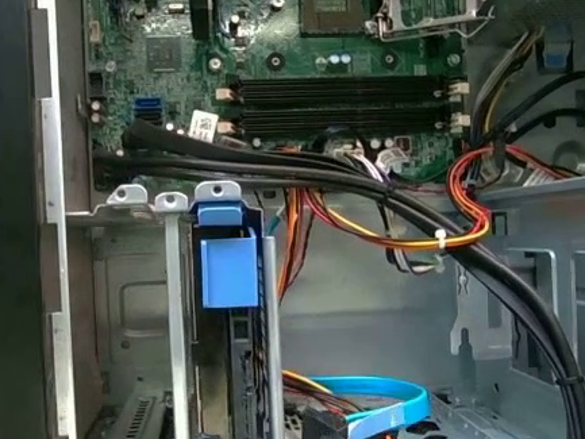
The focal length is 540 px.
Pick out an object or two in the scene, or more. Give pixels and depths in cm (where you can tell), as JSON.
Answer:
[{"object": "cage", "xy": [141, 428], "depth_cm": 27.4}, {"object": "flat blue cable", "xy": [414, 407]}, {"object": "board", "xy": [284, 35], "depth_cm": 35.3}, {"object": "disk", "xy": [238, 361], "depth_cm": 20.7}]

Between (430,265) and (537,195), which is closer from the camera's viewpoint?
(537,195)

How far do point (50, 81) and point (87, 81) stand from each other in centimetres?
15.5

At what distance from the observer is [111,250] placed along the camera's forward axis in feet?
1.134

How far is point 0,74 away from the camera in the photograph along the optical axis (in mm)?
176

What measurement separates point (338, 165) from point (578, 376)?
0.151 metres

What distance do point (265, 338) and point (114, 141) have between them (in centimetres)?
18.4

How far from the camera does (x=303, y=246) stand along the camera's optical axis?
14.43 inches

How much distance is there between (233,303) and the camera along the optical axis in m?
0.202

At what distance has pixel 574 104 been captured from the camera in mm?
392

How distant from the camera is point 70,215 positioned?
19.4 cm

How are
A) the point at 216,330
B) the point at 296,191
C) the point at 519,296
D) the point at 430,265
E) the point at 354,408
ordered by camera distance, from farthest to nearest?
the point at 430,265
the point at 296,191
the point at 519,296
the point at 354,408
the point at 216,330

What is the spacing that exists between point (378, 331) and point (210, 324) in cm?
19.7

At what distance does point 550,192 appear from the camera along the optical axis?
0.286 meters

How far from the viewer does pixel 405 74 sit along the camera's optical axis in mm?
365

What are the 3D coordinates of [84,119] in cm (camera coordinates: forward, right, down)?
(32.1, -12.8, -6.2)

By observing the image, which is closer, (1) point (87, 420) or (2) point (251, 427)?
(2) point (251, 427)

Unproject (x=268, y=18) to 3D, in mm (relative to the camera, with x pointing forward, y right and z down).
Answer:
(352, -16, -131)
